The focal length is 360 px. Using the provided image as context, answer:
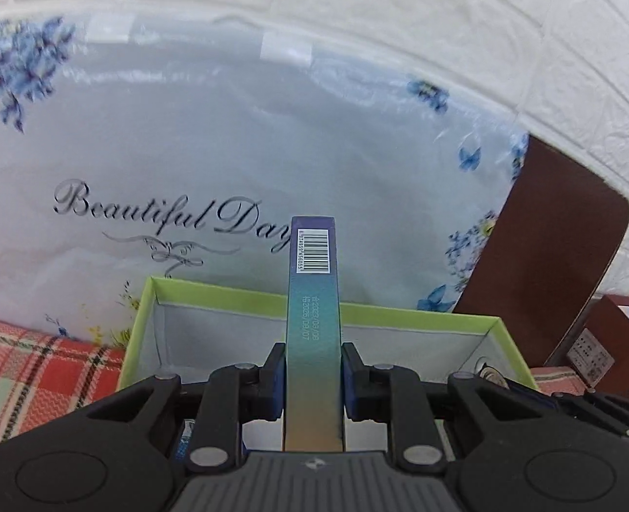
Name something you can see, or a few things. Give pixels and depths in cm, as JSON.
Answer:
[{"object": "open green box", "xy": [203, 291], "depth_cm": 22.5}, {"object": "slim teal-to-purple carton", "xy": [313, 323], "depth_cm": 13.4}]

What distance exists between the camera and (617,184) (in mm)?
289

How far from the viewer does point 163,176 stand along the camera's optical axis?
0.673ft

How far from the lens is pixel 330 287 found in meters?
0.150

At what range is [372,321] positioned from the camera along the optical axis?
255 millimetres

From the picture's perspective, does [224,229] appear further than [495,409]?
Yes

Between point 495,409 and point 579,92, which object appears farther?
point 579,92

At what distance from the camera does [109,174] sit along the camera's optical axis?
197 millimetres

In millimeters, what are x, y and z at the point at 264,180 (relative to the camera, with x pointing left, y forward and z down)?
(31, 218, -46)

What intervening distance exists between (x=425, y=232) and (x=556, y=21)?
21.4cm

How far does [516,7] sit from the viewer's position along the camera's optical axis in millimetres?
190

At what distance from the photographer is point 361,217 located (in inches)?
9.51

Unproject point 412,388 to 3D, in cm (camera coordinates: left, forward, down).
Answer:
(-2.6, 9.0, 3.5)

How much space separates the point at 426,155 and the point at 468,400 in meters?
0.181

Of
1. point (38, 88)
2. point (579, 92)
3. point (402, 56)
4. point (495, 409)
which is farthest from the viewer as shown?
point (579, 92)

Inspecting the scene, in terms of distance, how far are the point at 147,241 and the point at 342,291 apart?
14.5 centimetres

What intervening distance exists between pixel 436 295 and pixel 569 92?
0.715 ft

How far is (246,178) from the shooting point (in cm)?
21.5
